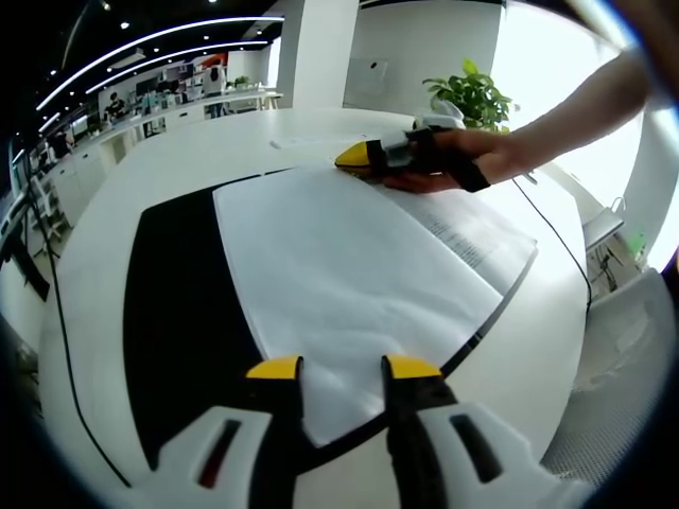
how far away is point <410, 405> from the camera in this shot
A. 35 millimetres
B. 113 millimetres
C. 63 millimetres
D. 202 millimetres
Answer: C
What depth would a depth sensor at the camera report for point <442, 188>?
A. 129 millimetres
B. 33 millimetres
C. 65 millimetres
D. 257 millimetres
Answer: D
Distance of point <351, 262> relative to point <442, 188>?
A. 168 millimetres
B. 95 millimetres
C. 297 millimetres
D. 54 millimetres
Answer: A
